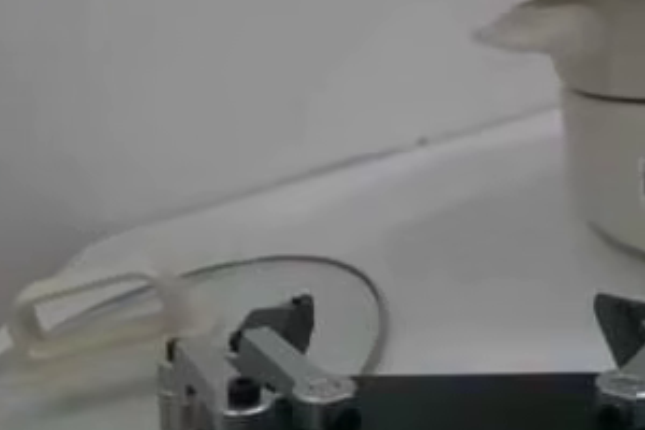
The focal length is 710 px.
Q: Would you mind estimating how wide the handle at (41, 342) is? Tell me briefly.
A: Around 42 millimeters across.
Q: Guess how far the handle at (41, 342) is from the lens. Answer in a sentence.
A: The handle at (41, 342) sits about 385 millimeters away.
